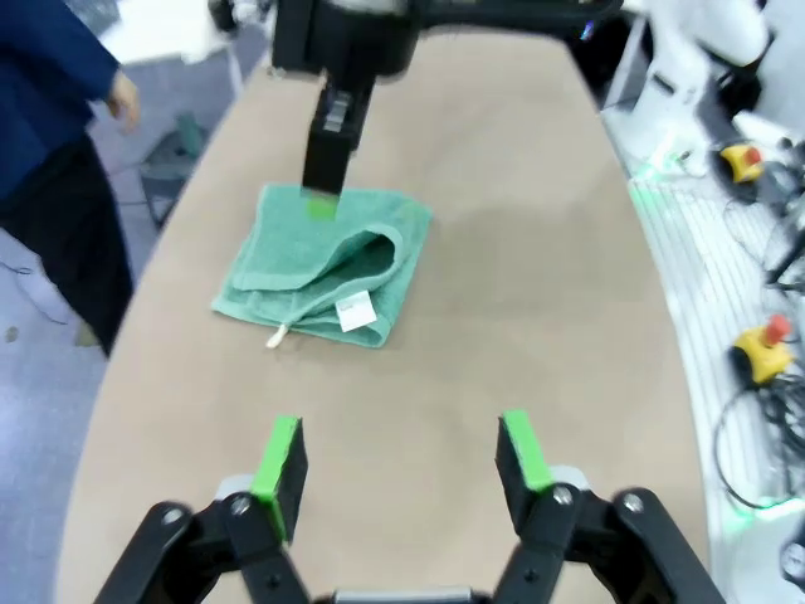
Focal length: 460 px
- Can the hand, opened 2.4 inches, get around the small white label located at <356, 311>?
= Yes.
